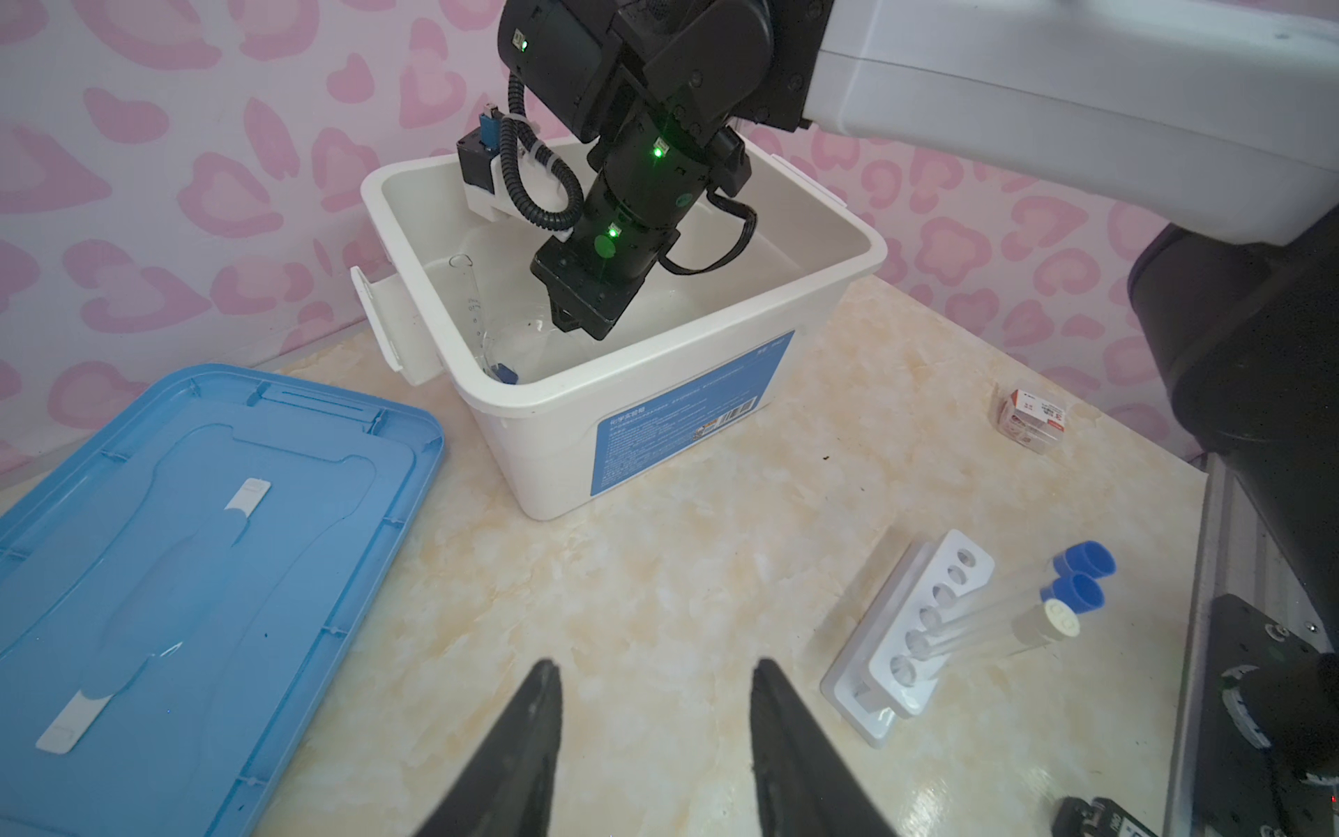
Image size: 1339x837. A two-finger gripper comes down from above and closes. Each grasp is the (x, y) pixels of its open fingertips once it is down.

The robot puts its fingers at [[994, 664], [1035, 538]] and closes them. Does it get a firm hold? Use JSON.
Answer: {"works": true}

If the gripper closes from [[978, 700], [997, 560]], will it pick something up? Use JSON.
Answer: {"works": false, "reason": "slips"}

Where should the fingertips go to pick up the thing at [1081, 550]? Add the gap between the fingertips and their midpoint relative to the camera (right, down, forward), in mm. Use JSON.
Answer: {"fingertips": [[988, 535], [1103, 630]], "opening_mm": 60, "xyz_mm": [204, 80, 244]}

